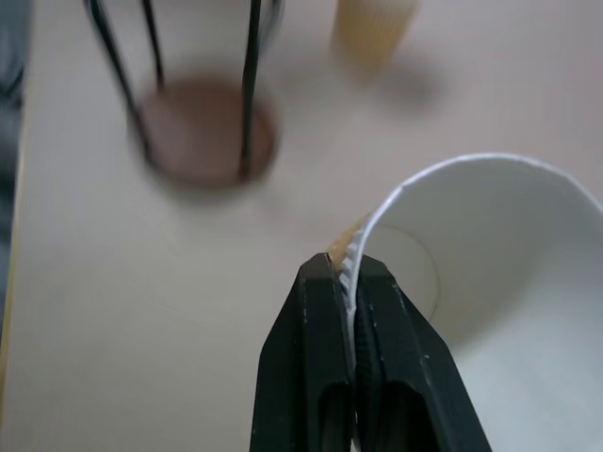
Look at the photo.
[request] Which is farther away in this picture, the point at (276, 327) or the point at (345, 32)?
A: the point at (345, 32)
B: the point at (276, 327)
[reply] A
[request] How far away from the viewer does the point at (151, 157) sit?
A: 26.5 centimeters
B: 160.4 centimeters
C: 48.3 centimeters
D: 88.1 centimeters
[reply] A
[request] Camera-to-point at (266, 366) range?
A: 6.2 centimeters
B: 2.9 centimeters
C: 1.4 centimeters
[reply] A
[request] What's the z-distance of the point at (356, 429) from the camera?
A: 3.1 centimeters
B: 1.5 centimeters
C: 12.6 centimeters
D: 6.3 centimeters
[reply] D
